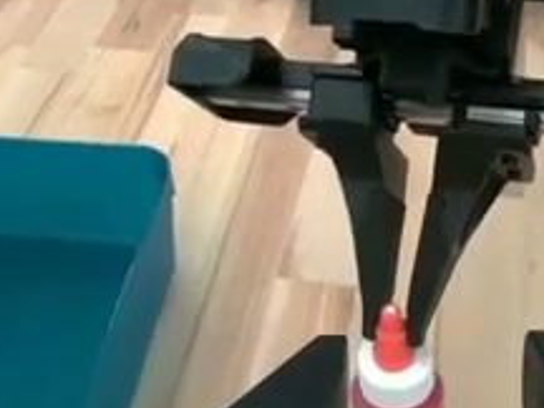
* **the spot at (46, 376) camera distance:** 414mm
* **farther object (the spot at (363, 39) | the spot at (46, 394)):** the spot at (46, 394)
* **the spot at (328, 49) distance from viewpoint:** 585mm
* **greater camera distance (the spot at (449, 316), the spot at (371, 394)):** the spot at (449, 316)
